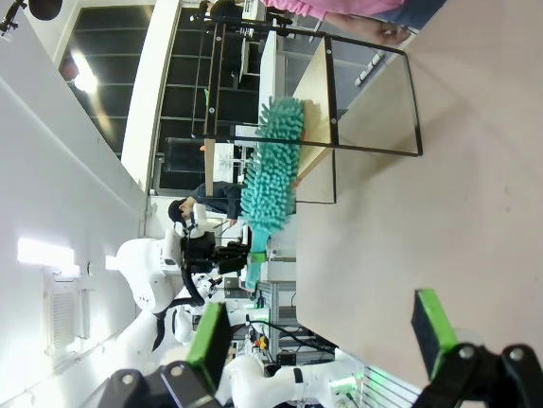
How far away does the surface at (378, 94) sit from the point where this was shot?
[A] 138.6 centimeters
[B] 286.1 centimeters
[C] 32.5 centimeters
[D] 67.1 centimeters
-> D
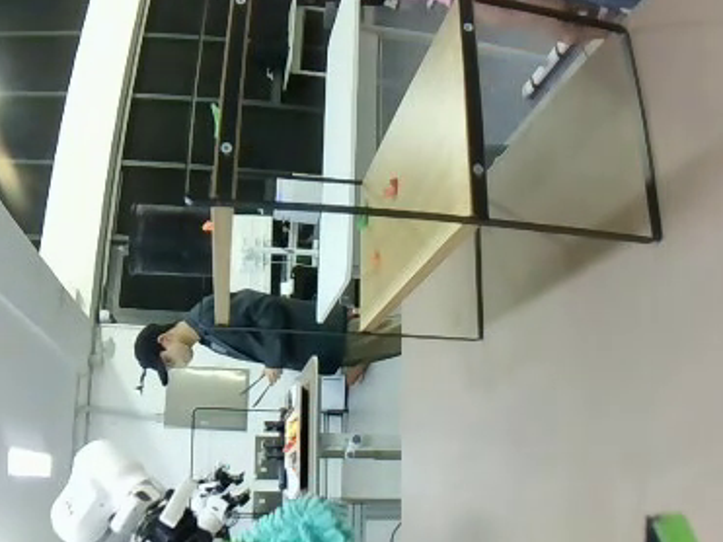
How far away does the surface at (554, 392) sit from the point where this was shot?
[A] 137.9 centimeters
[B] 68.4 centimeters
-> B
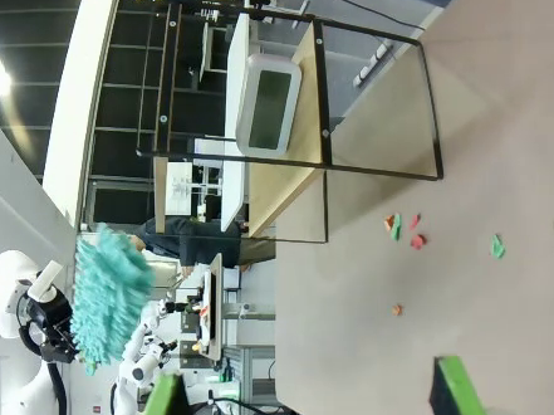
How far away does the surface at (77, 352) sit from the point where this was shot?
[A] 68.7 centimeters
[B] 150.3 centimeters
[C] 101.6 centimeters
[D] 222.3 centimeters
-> A
